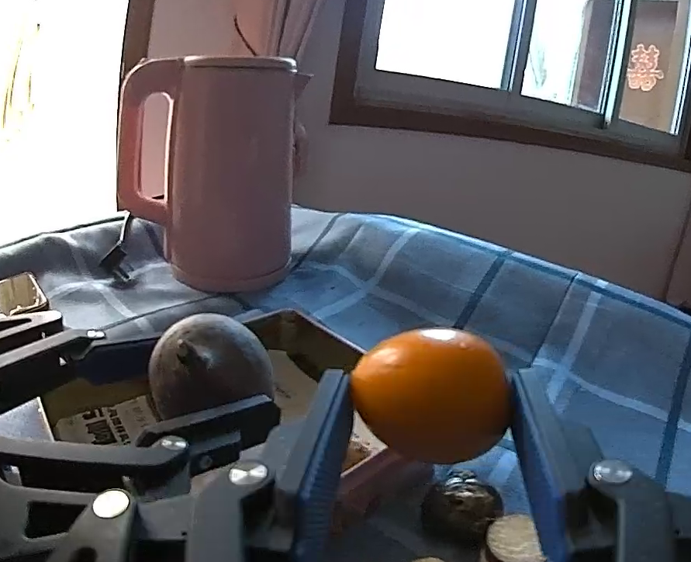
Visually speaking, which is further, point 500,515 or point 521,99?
point 521,99

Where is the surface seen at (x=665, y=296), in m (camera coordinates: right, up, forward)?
(1.670, -0.100, 2.093)

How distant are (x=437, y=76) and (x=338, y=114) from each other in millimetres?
357

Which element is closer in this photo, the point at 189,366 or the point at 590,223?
the point at 189,366

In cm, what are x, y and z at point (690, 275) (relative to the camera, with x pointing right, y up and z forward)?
(174.8, 1.0, 195.9)

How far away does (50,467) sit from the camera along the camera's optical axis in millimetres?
105

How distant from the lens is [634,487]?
6.3 cm

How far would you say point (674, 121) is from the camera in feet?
5.91

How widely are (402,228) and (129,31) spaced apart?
2.894 ft

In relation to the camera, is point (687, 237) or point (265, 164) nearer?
point (265, 164)

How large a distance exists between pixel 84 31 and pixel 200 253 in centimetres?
89.4

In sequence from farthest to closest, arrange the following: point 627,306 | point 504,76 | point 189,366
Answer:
point 504,76 > point 627,306 > point 189,366

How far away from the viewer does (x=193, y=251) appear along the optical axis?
0.46 meters

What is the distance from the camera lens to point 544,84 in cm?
149.4

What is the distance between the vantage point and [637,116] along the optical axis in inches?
68.61

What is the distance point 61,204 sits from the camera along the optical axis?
107.4 cm

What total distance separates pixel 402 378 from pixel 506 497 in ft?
0.63

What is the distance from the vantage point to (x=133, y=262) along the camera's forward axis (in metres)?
0.49

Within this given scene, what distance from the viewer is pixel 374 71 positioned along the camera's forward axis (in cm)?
122.7

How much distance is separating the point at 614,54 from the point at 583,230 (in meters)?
0.74

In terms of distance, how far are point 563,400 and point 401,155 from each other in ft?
3.52

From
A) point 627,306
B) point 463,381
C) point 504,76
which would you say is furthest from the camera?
point 504,76

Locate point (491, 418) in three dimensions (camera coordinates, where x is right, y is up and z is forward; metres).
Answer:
(0.032, -0.032, 0.102)
